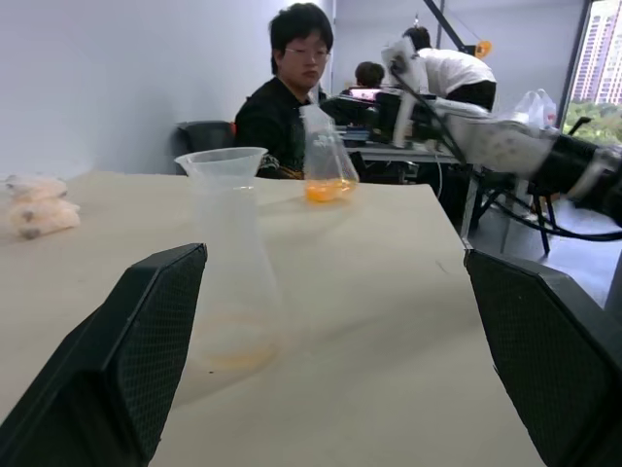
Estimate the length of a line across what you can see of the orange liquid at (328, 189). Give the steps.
Physical size ≈ 7.6 cm
Edges: (305, 191), (351, 189)
Size in pixels = √((351 − 305)² + (191 − 189)²) = 46 px
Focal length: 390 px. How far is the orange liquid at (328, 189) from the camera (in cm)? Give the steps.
Depth = focal length × physical size ÷ size in pixels = 390 × 7.6 ÷ 46 = 64.4 cm
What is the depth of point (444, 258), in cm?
40.5
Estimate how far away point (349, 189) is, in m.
0.644
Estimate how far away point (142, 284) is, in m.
0.070
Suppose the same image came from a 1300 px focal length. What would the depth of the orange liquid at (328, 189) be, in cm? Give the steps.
Depth = focal length × physical size ÷ size in pixels = 1300 × 7.6 ÷ 46 = 214.8 cm
